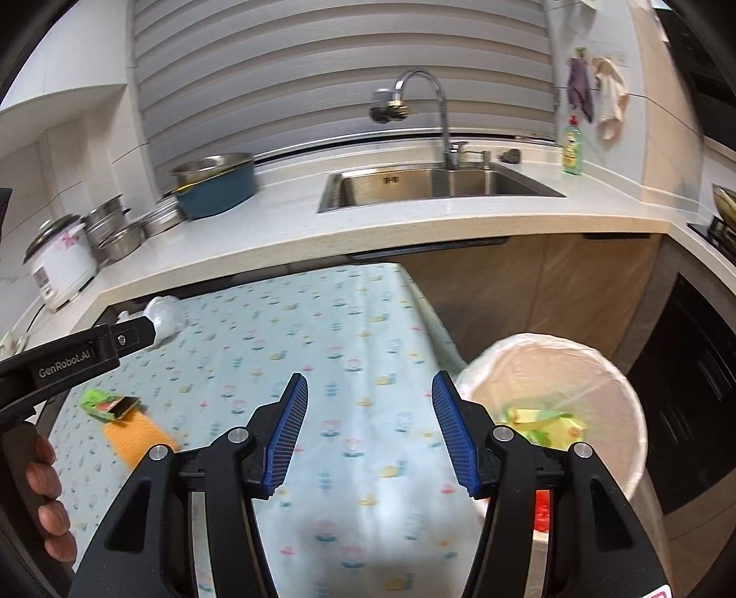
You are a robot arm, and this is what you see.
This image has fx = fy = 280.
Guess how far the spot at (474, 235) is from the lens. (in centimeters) roughly 46 cm
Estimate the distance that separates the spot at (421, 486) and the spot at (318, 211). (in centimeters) roughly 51 cm
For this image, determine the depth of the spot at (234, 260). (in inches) roughly 18 in
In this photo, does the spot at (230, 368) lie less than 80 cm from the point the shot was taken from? yes
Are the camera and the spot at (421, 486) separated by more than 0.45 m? no
